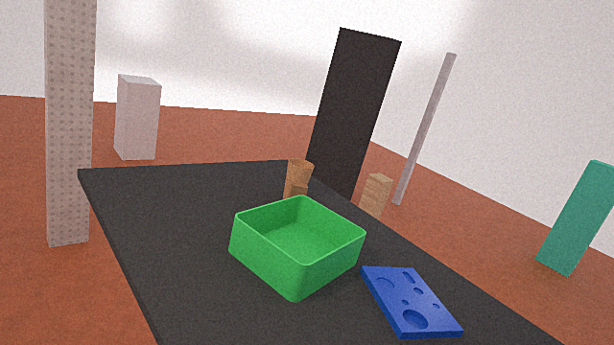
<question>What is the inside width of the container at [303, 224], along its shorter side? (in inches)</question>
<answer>8.4</answer>
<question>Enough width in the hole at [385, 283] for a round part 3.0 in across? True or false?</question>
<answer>false</answer>
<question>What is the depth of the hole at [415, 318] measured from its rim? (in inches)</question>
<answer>0.6</answer>
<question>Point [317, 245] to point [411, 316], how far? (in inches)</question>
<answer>11.3</answer>
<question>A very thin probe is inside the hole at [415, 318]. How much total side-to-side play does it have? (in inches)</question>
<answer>2.2</answer>
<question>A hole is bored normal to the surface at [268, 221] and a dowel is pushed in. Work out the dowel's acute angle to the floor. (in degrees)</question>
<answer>0</answer>
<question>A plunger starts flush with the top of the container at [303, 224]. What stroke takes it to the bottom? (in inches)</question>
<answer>3.5</answer>
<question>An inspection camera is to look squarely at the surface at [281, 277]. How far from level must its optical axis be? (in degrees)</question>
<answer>0</answer>
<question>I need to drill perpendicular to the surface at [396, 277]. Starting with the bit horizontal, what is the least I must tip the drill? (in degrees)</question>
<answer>90</answer>
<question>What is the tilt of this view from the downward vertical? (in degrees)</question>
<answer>70</answer>
